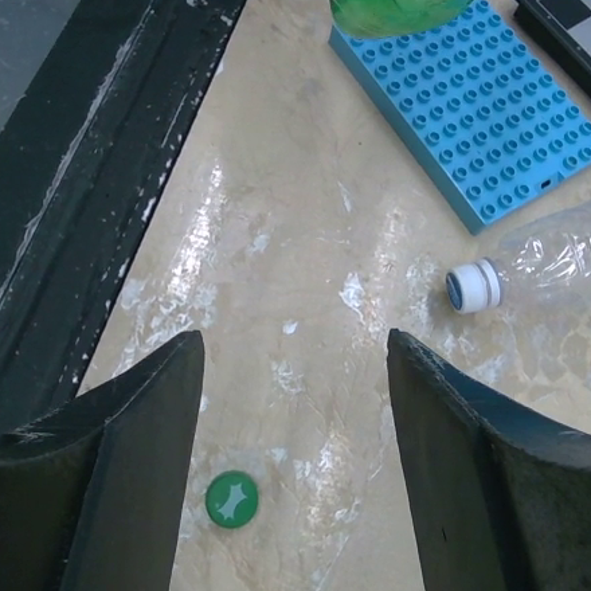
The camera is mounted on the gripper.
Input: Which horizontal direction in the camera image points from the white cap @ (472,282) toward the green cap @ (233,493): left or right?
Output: Left
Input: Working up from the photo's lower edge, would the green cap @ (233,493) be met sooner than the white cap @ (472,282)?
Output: Yes
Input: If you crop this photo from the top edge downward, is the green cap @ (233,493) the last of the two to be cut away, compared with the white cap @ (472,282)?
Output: Yes
